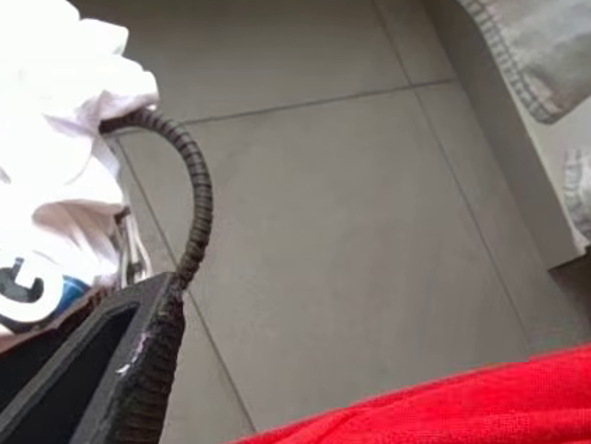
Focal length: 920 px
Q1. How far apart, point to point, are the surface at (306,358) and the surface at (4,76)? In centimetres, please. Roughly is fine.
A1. Around 65 centimetres.

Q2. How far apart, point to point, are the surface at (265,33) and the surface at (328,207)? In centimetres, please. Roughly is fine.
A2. Around 26 centimetres.

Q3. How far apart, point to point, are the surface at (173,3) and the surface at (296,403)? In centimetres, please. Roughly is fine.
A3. Around 53 centimetres.

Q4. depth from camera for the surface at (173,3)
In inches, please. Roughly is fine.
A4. Around 48 inches.

